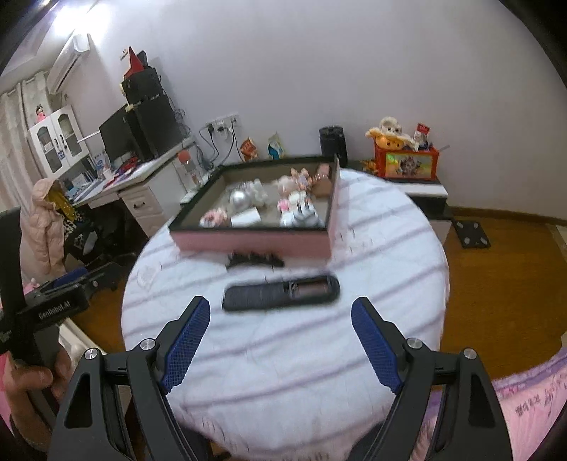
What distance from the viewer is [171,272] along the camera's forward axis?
1.149 feet

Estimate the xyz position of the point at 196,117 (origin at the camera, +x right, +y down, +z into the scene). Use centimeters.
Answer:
(-55.3, -83.4, 120.2)

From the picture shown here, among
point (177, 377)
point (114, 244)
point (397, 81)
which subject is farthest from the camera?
point (114, 244)

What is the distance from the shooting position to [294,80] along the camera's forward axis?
0.94 meters

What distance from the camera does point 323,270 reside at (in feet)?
0.94

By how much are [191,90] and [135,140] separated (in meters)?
0.47

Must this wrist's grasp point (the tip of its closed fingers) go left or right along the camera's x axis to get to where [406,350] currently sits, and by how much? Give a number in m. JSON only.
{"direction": "right", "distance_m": 0.047}

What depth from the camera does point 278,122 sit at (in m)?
1.14

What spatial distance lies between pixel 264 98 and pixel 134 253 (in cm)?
161.9

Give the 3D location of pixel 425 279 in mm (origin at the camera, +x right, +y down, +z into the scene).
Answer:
(186, 47, 232)

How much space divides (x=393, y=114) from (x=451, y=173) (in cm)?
55.3

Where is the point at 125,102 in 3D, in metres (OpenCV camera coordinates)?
(-1.227, -1.122, 1.141)

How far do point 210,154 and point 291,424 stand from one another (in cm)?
153.3

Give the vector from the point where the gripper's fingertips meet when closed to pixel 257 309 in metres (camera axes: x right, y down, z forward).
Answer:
(-0.029, 0.046, 0.133)

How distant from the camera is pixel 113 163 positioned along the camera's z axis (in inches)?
59.46

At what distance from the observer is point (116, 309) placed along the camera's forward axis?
129.6 cm

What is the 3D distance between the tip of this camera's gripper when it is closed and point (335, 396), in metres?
0.13

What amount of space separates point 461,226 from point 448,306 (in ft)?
2.20

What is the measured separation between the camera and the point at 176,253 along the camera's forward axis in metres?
0.39

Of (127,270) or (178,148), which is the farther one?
(127,270)

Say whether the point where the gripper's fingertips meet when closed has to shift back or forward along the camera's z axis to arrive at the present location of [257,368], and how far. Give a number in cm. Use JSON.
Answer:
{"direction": "forward", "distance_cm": 7.7}

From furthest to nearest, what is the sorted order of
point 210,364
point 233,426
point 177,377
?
1. point 210,364
2. point 233,426
3. point 177,377

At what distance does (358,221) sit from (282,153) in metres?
1.02

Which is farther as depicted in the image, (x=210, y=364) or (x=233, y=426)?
(x=210, y=364)

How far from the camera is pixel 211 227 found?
1.076 feet

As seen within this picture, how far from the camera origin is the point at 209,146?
133.6 centimetres

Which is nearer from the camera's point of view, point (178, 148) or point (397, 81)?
point (397, 81)
